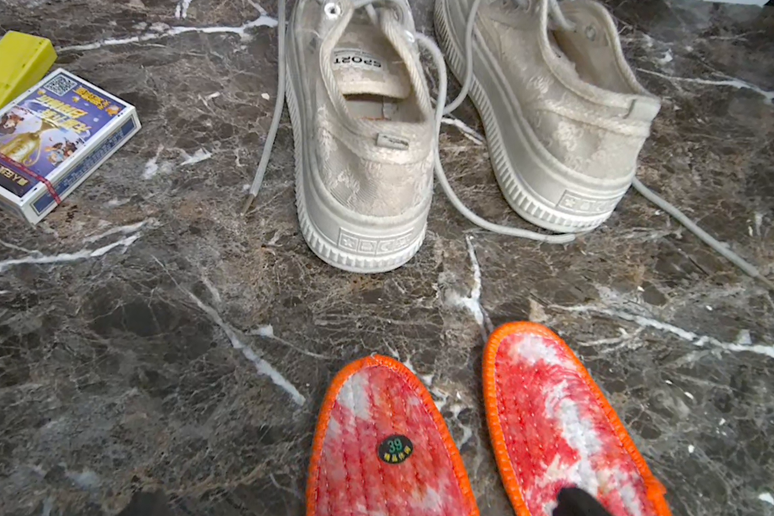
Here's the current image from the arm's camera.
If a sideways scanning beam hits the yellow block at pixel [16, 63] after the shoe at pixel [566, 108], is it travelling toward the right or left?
Left
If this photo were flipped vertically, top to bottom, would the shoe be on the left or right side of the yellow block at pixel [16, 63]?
Right
